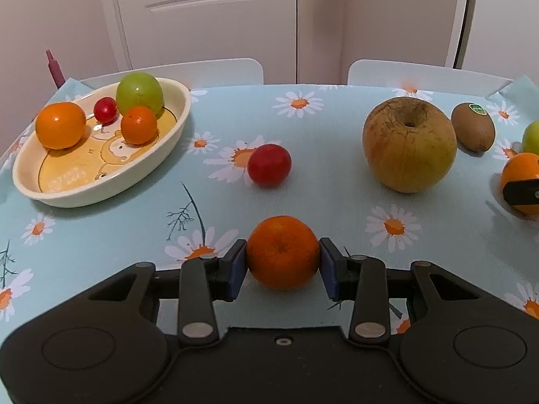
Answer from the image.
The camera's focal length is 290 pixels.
Edge to edge, the red fruit spans 3 cm.
Of the small mandarin and the red fruit, the lower depth value goes to the small mandarin.
The distance from the camera to the cream oval bowl is 18 cm.
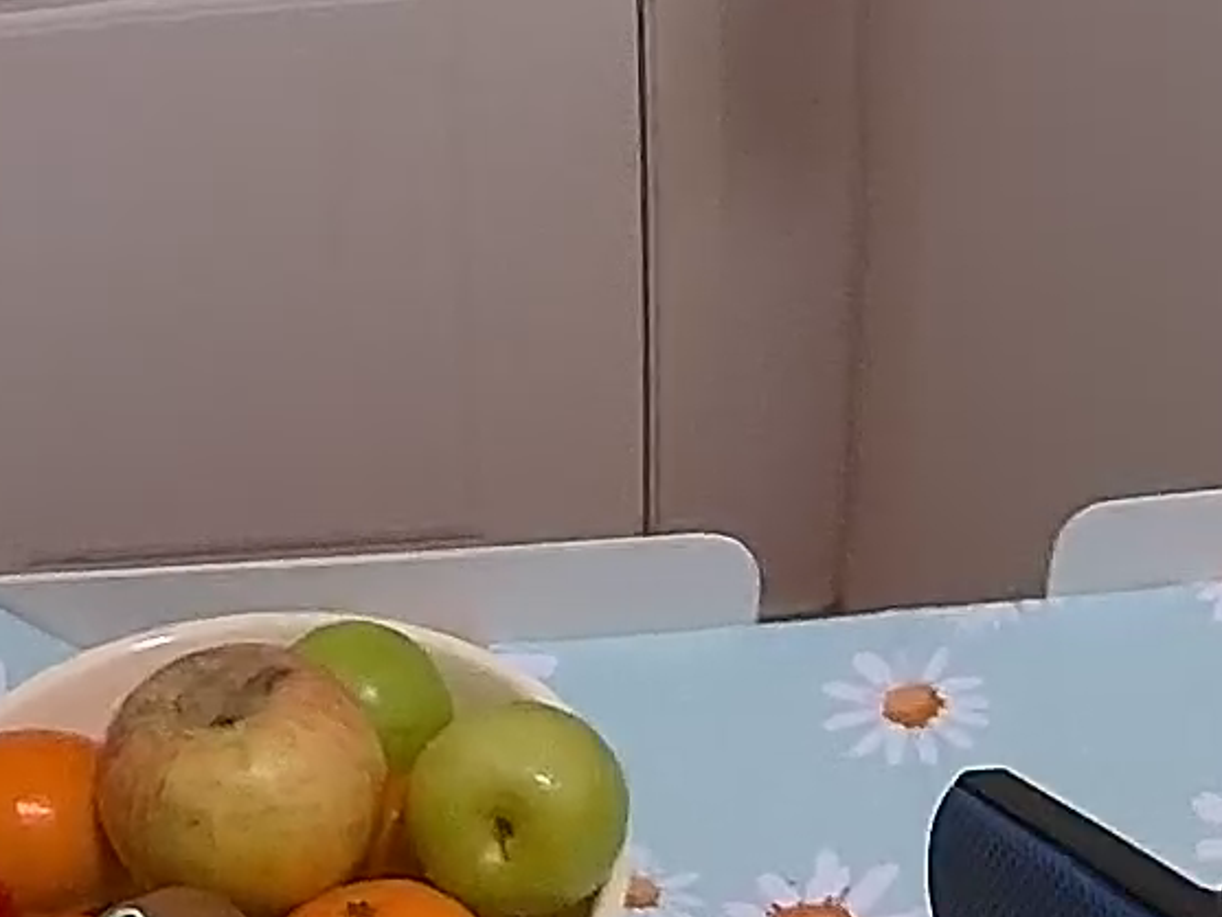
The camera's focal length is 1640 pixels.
Edge to edge, the big yellow-red apple spans 7 cm.
The distance from the camera to the big yellow-red apple is 37 cm.
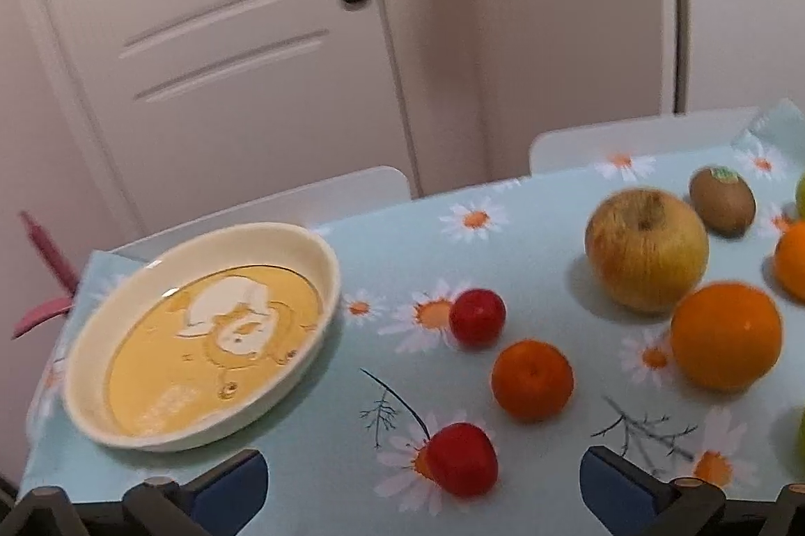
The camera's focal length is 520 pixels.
Edge to edge, the small round red fruit spans 3 cm.
The distance from the camera to the small round red fruit is 22 cm.
